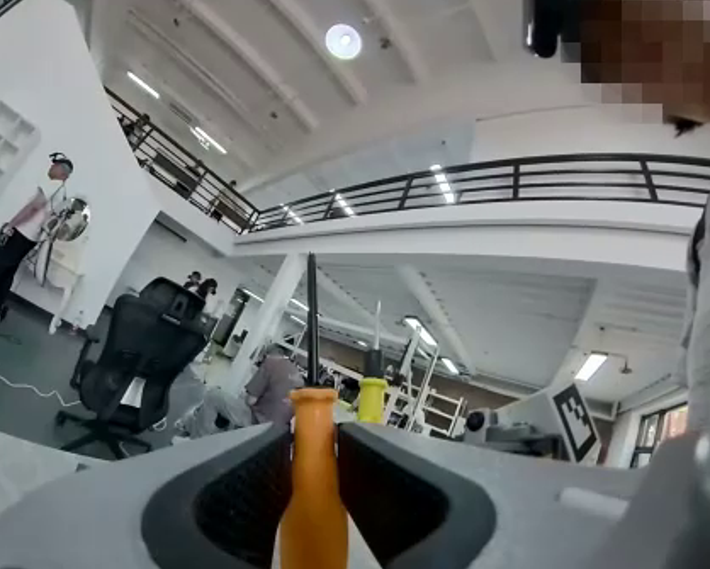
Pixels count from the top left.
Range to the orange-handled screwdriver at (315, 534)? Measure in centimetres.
7.9 centimetres.
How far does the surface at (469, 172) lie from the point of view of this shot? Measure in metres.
2.918 metres.
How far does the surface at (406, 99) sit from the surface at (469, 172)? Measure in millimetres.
2367 millimetres.
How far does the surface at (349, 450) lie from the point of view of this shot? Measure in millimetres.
93 millimetres.
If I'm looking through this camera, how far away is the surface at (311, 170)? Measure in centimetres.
523.8 centimetres.
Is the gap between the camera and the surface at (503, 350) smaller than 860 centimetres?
Yes.
